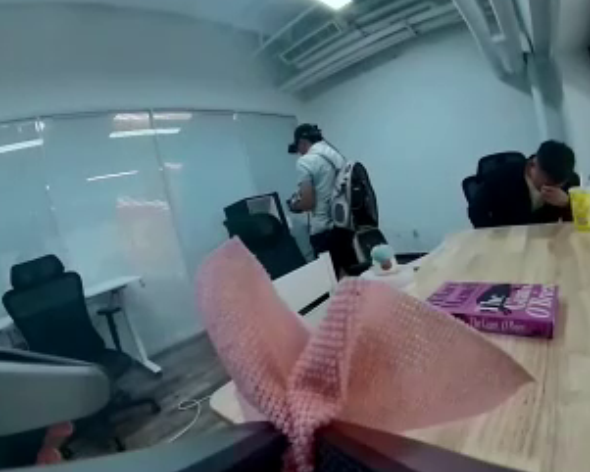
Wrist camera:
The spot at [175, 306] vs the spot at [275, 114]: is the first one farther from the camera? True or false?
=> false
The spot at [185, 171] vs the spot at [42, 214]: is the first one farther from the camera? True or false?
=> true
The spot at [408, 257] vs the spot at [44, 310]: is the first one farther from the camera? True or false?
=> true
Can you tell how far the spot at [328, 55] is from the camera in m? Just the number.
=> 3.52
